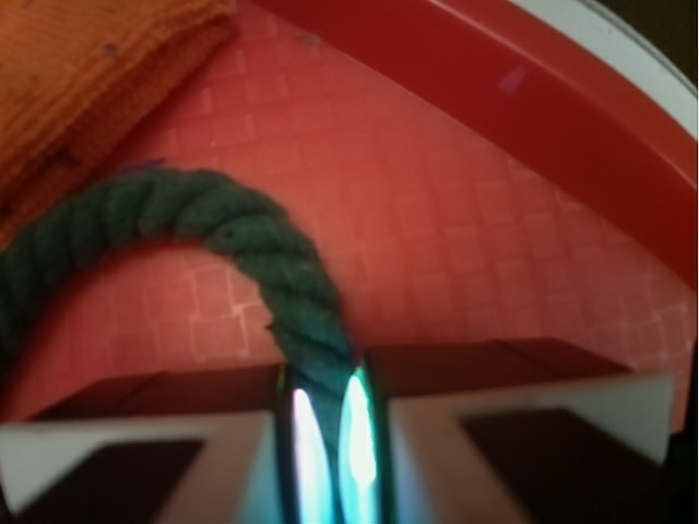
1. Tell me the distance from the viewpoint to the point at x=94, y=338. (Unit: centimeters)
7.4
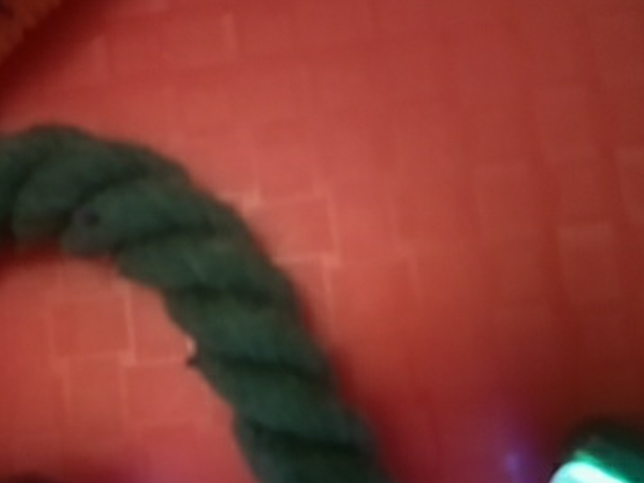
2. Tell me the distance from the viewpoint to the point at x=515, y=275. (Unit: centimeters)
6.9
